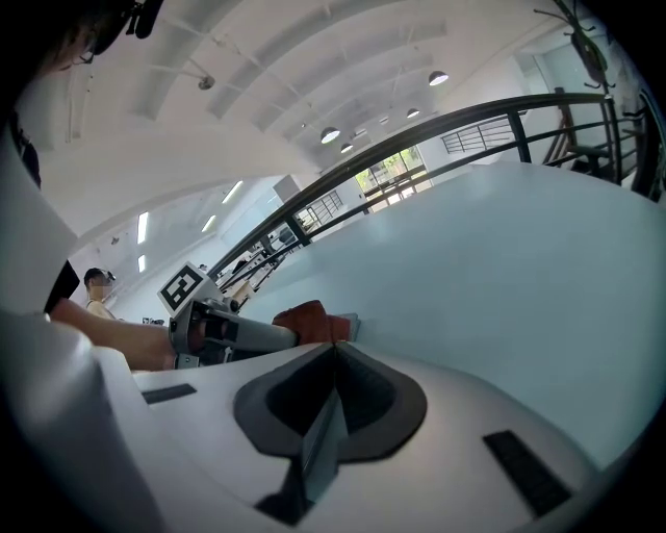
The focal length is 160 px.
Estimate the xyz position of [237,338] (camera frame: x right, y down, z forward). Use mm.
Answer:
(-102, 80, 140)

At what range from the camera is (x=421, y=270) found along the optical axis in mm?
232

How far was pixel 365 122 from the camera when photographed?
4.696 meters

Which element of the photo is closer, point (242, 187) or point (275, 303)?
point (275, 303)

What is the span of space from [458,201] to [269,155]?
14.964ft

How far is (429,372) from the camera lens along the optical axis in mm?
61

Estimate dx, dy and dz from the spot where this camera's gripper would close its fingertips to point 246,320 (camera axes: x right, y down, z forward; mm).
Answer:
(-88, 9, 43)

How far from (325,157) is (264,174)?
3.873 metres

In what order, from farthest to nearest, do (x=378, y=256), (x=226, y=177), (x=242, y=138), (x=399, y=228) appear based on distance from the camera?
1. (x=242, y=138)
2. (x=226, y=177)
3. (x=399, y=228)
4. (x=378, y=256)

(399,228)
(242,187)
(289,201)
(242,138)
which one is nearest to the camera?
(399,228)

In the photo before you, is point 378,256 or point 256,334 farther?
point 378,256

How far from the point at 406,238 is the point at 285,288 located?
1.255 ft

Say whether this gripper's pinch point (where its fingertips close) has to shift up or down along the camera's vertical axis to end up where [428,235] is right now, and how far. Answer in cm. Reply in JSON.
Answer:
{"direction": "up", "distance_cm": 11.1}

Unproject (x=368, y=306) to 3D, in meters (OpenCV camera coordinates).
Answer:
(0.051, 0.067, 0.230)

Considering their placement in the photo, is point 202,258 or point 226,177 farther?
point 202,258

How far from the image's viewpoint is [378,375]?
0.065 m

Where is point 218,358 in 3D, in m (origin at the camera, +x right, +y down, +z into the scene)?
(-0.158, 0.130, 0.163)

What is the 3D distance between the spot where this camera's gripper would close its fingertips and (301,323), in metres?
0.066

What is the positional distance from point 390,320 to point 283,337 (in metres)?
0.129

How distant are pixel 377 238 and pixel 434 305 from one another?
0.963 feet

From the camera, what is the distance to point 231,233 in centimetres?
557.1

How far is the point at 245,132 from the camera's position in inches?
108.75

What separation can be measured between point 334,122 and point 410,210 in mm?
6131

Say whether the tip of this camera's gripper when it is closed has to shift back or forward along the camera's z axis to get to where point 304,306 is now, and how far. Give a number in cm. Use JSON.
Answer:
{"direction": "forward", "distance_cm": 6.4}

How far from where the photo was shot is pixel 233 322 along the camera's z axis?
0.477 feet

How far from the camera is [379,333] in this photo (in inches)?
7.01

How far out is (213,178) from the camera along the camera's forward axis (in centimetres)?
201.3
